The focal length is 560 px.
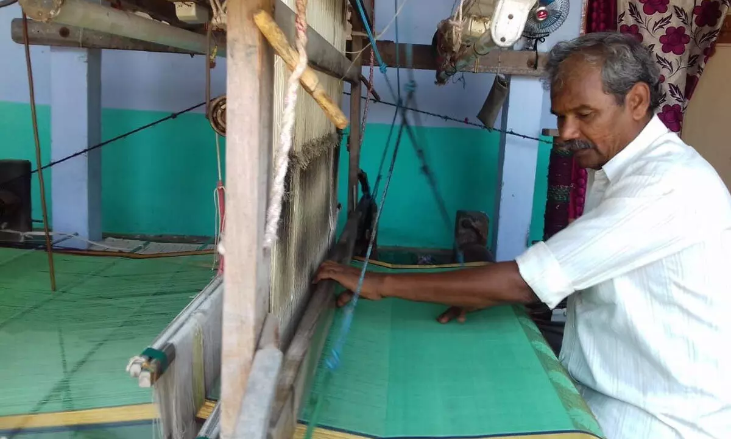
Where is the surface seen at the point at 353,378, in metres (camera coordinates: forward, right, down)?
(1.24, -0.03, 0.35)

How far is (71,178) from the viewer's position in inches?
115

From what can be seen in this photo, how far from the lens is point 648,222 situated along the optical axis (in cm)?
117

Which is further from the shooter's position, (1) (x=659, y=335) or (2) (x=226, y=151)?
(1) (x=659, y=335)

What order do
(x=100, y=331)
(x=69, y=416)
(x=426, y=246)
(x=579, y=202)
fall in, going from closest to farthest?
(x=69, y=416)
(x=100, y=331)
(x=579, y=202)
(x=426, y=246)

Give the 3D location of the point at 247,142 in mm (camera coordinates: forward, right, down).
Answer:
(742, -156, -102)

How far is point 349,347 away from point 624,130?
0.84 m

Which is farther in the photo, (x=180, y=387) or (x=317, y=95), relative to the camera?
(x=180, y=387)

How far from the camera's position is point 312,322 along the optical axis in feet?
4.03

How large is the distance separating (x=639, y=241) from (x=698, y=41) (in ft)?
8.97

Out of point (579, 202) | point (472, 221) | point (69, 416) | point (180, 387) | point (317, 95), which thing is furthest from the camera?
point (579, 202)

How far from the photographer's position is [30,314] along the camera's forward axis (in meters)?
1.87

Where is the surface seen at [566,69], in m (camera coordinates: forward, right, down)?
(1.32, 0.47, -0.35)

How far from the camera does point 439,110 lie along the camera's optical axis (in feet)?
13.0

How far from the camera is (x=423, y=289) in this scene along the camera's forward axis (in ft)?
4.66

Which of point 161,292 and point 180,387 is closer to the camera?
point 180,387

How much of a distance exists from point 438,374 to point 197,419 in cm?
55

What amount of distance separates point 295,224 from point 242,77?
0.54 m

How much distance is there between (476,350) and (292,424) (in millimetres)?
636

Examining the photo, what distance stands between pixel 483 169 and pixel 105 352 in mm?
2992

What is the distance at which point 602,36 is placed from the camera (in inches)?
51.8

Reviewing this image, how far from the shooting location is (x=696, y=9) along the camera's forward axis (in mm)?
3215

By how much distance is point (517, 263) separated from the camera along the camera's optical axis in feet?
4.26
